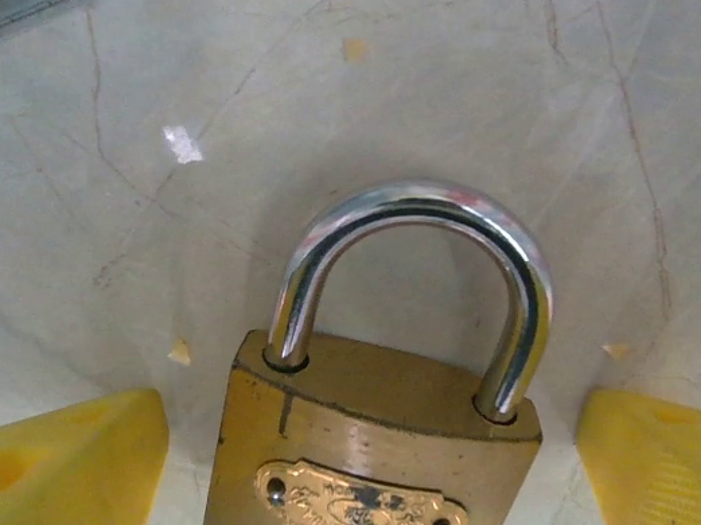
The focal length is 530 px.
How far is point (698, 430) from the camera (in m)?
0.073
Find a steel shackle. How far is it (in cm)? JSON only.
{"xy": [450, 206], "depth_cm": 7.0}
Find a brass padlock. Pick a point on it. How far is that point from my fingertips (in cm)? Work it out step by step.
Where the fingertips would meet: at (376, 418), depth ≈ 9.3 cm
Brass padlock: at (366, 442), depth ≈ 7.6 cm
Ahead = object depth − fingertip depth = 7.6 − 9.3 = -1.7 cm
Right of the fingertips ≈ -0.2 cm
Down from the fingertips ≈ -0.3 cm
Total distance = √(ahead² + right² + down²) = √((-1.7)² + (-0.2)² + (-0.3)²) = 1.7 cm
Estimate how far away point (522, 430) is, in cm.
8.0
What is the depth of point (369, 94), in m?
0.076
